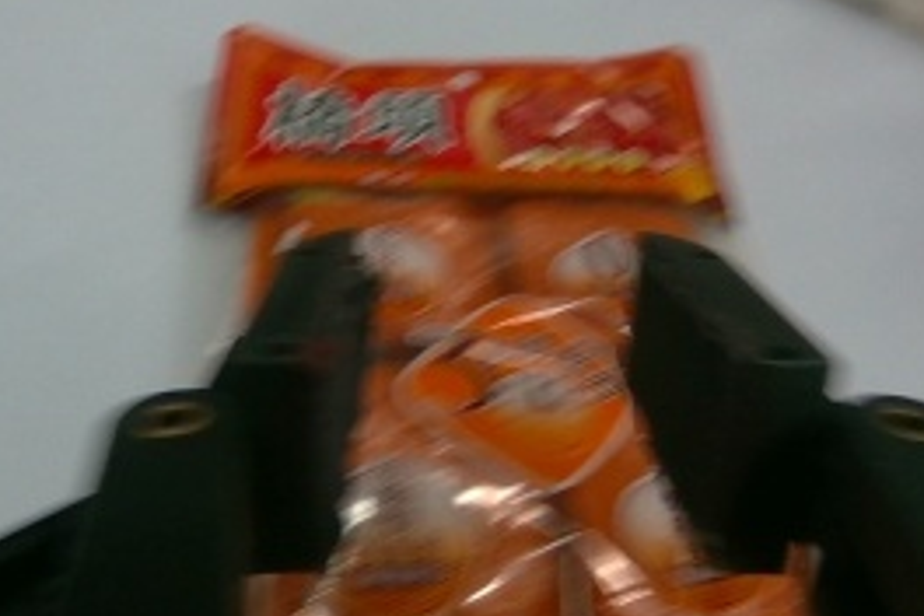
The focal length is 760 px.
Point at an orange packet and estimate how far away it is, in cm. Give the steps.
Pixel: (327, 120)
Opposite edges: (215, 117), (705, 120)
Size in the image = √((705 - 215)² + (120 - 117)²) = 490 px
Real size ≈ 18.4 cm
Distance = focal length · real size / size in the image = 760 · 18.4 / 490 = 28.5 cm
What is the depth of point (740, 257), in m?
0.267
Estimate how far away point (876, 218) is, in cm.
29.0
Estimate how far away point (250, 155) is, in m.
0.263
